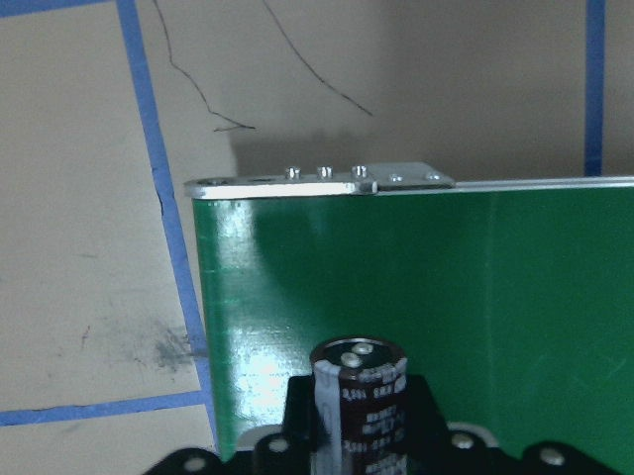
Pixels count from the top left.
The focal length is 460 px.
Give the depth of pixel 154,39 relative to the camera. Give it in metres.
Around 0.24 m.
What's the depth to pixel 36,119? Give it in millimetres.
Around 252 mm.
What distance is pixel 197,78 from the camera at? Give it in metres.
Around 0.25 m.
